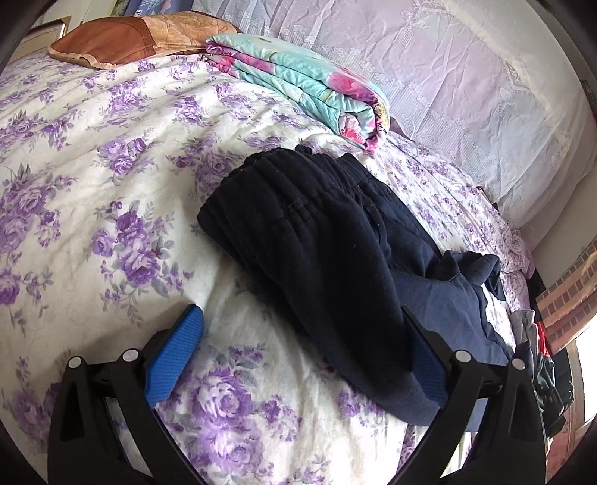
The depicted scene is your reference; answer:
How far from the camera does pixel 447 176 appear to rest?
0.639 metres

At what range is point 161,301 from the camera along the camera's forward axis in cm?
9.1

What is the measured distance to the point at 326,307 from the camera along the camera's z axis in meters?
0.104

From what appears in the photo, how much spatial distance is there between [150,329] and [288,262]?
7.1 cm

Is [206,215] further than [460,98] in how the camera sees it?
No

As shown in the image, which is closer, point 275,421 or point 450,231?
point 275,421

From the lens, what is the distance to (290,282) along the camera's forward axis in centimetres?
10.5

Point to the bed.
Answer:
(93, 179)

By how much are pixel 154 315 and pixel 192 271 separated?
0.032 meters

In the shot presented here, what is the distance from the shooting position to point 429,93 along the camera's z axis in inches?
22.50

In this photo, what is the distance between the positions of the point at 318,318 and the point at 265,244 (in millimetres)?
43

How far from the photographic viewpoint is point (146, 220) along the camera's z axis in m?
0.110

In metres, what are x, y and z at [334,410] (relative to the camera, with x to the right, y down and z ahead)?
(0.020, 0.084, 0.094)

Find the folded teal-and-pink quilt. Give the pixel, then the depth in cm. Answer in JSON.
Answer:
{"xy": [309, 86], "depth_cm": 36.2}

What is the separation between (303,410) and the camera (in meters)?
0.090

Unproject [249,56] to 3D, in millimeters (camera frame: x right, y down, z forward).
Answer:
(-95, -388, 348)

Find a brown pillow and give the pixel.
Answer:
(123, 37)

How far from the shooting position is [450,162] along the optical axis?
2.153 ft

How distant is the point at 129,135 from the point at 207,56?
401 millimetres

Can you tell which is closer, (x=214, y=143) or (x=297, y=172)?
(x=297, y=172)
